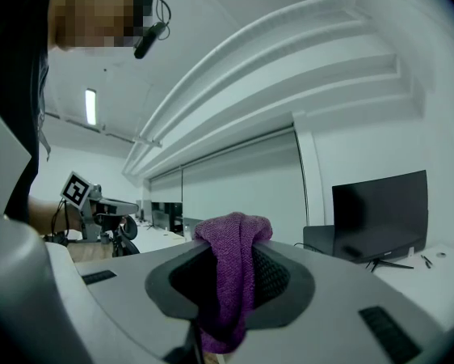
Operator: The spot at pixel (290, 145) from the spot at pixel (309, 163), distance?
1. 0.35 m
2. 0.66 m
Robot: 1. 0.35 m
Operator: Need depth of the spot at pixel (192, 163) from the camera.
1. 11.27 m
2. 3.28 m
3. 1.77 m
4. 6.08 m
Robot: 3. 1.77 m
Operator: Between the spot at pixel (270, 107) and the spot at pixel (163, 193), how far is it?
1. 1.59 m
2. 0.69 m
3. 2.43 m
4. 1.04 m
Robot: 3. 2.43 m
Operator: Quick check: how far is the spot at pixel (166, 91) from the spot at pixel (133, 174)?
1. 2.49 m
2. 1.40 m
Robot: 1. 2.49 m
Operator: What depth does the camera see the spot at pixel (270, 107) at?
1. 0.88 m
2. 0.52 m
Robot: 1. 0.88 m
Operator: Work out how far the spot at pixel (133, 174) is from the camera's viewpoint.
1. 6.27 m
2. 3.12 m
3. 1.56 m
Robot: 2. 3.12 m
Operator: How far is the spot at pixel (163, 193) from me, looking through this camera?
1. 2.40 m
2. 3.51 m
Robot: 1. 2.40 m
